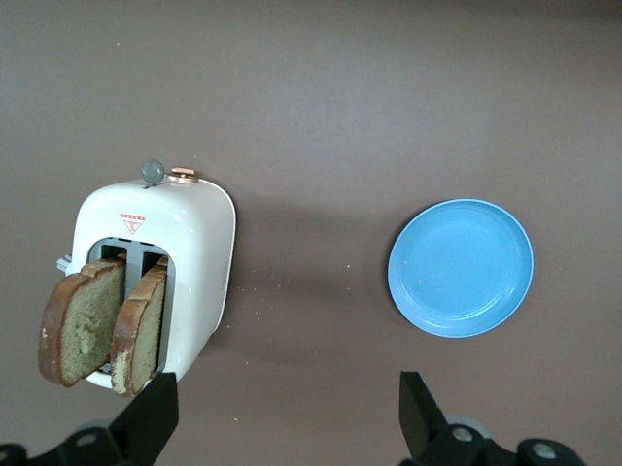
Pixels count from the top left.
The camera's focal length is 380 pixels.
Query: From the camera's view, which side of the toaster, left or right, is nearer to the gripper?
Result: Right
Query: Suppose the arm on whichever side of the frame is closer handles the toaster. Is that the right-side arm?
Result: No
